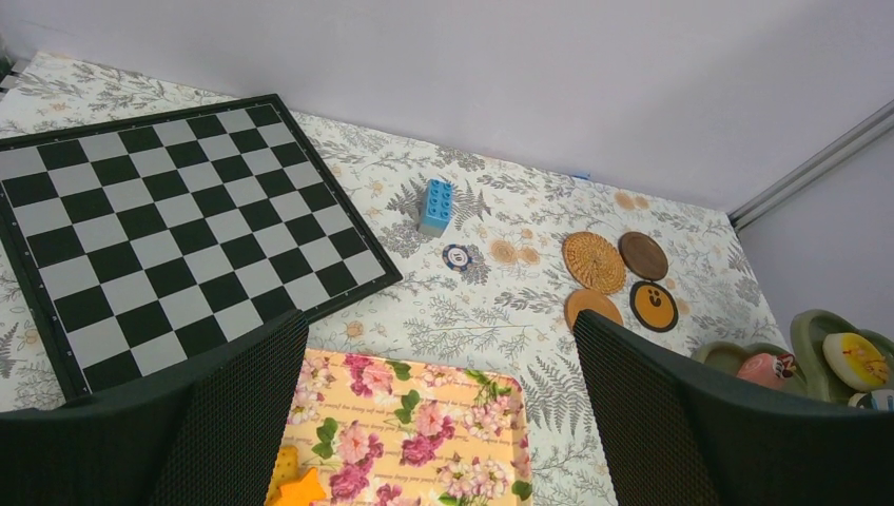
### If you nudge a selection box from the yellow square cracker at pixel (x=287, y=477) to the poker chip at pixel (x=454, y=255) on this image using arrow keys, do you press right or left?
right

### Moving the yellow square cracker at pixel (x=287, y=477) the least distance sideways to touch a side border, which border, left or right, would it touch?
left

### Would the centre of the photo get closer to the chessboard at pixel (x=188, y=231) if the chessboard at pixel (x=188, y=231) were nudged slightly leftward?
no

